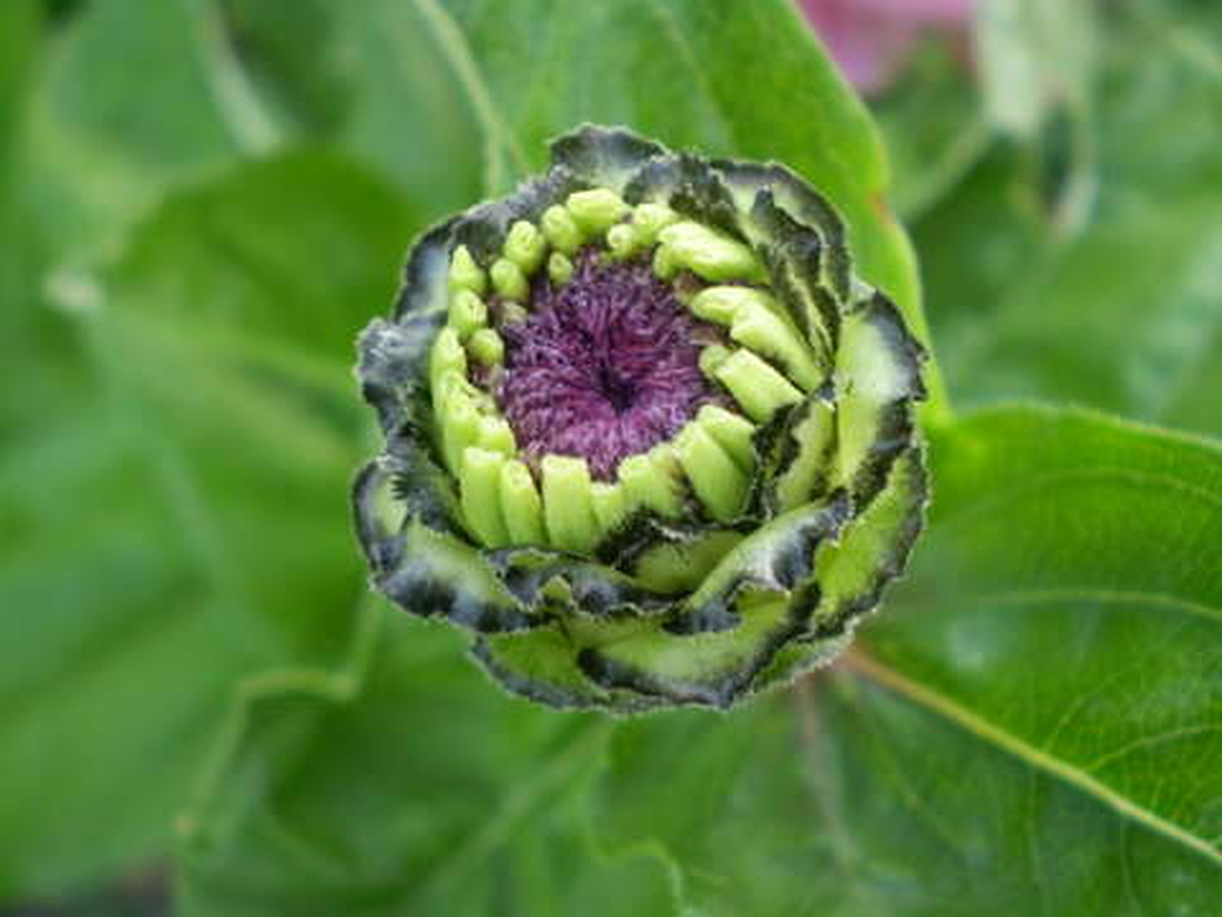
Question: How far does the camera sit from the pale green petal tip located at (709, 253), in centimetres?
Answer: Approximately 9.3 centimetres.

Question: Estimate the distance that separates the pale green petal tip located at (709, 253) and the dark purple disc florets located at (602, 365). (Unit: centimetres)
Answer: Approximately 0.6 centimetres.

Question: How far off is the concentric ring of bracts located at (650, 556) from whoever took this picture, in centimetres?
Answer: Approximately 9.1 centimetres.

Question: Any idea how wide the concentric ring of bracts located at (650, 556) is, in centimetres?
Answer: Approximately 2.0 centimetres.

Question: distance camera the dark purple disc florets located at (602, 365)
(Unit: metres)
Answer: Approximately 0.095 metres.

